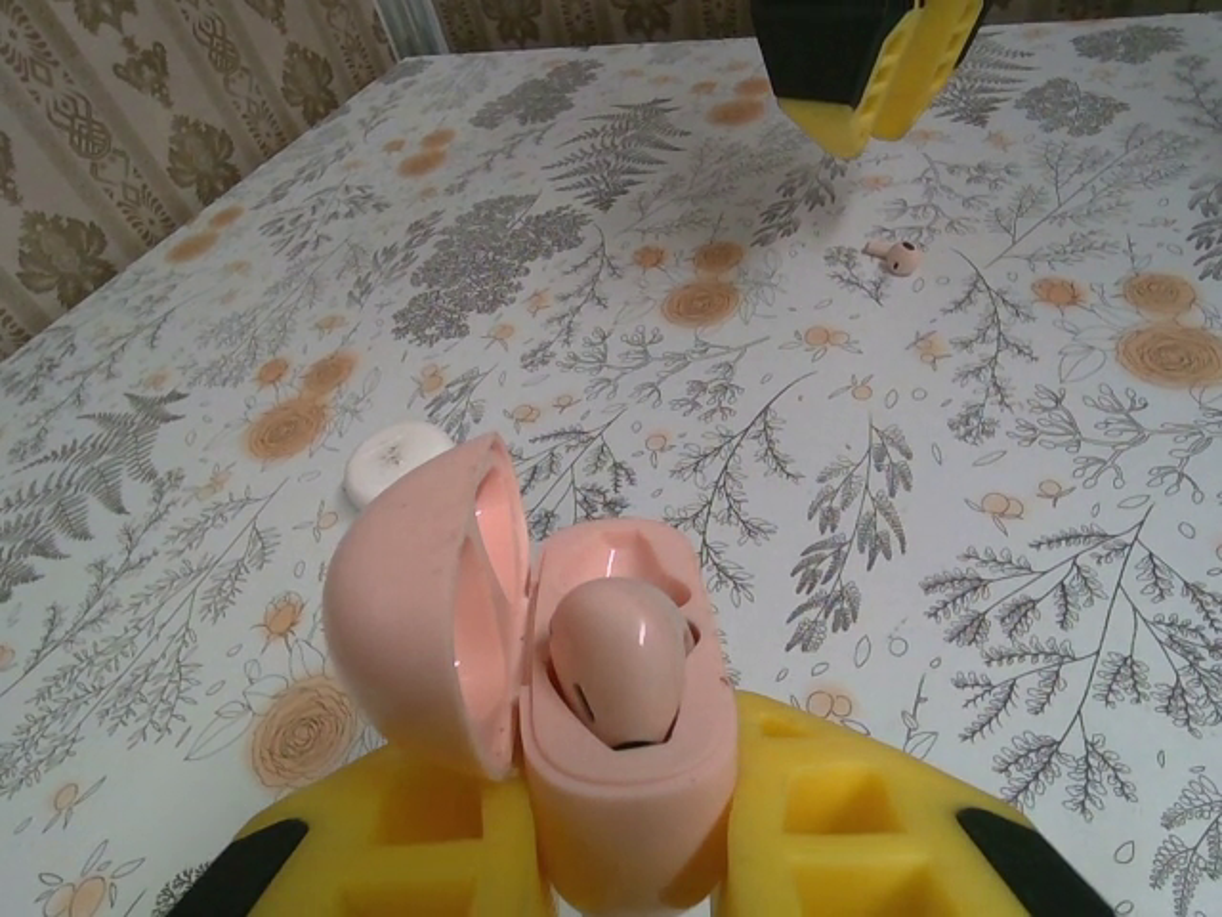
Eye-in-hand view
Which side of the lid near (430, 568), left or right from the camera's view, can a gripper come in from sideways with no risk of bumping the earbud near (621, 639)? left
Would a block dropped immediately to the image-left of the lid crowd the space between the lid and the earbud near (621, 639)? no
